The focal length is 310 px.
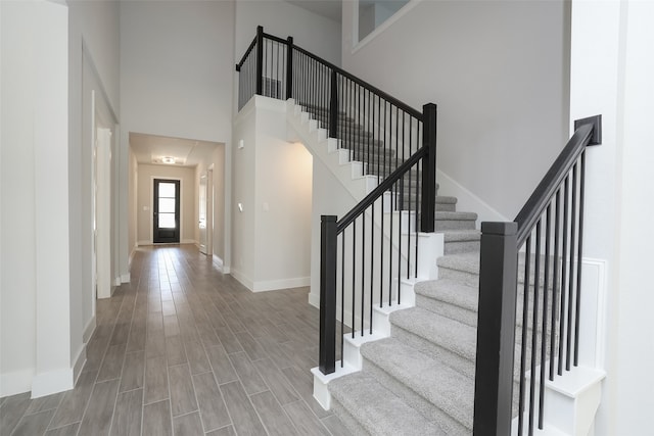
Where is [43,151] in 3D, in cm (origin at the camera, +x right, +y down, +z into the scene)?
(-183, -43, 200)

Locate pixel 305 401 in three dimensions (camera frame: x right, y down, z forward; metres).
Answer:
(-0.14, 1.18, 1.98)

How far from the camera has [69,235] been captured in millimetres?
2096

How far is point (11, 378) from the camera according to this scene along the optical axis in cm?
201

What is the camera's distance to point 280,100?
4664 millimetres

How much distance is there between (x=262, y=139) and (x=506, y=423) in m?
4.24

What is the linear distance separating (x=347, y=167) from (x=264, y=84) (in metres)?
3.38

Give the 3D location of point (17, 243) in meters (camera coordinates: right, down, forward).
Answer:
(-2.01, 0.17, 2.02)

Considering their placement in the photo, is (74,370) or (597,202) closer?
(597,202)

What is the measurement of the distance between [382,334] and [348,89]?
4.50m

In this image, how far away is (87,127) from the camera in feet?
9.15

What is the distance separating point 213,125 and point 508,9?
15.4 ft

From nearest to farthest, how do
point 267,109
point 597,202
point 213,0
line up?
1. point 597,202
2. point 267,109
3. point 213,0

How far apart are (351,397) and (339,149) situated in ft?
7.83

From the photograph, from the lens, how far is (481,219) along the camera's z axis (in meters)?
3.34

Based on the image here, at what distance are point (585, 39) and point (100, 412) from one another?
3304 millimetres

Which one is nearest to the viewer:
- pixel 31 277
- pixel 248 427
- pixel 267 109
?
pixel 248 427

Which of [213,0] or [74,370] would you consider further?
[213,0]

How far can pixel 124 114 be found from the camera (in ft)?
16.4

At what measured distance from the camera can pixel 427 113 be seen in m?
2.51

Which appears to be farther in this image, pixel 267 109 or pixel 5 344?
pixel 267 109

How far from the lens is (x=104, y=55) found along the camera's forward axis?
3.62m

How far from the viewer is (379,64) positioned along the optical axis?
4.81 meters
